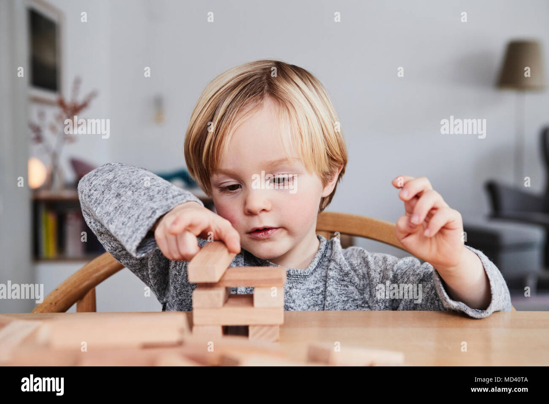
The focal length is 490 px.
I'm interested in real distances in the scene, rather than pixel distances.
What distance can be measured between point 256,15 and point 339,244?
3809 mm

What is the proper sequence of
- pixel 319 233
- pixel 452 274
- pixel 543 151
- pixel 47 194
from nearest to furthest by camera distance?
pixel 452 274
pixel 319 233
pixel 47 194
pixel 543 151

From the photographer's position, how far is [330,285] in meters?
0.92

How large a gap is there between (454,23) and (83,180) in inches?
169

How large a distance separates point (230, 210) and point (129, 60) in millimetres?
4245

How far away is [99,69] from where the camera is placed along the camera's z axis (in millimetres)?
4539

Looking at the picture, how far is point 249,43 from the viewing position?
175 inches

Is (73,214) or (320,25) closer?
(73,214)

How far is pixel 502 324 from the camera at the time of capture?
0.57 m

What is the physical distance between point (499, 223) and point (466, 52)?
1812 millimetres

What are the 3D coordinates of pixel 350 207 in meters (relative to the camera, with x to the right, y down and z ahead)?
(0.70, 0.05, 4.48)

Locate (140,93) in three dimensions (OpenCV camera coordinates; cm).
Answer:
(-127, -104, 466)

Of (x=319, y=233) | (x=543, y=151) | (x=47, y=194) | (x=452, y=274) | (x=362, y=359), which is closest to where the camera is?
(x=362, y=359)

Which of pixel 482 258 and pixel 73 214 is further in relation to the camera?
pixel 73 214

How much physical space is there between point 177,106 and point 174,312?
13.9 feet

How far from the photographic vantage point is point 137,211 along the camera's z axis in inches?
24.9

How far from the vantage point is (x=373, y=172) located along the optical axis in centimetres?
443

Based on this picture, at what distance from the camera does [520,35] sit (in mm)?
4273

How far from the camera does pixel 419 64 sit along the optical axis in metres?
4.35

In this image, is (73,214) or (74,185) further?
(74,185)

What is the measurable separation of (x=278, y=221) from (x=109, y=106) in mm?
4250

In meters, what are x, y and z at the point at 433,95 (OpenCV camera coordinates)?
(1.42, -0.95, 4.37)

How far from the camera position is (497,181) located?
4.16 meters
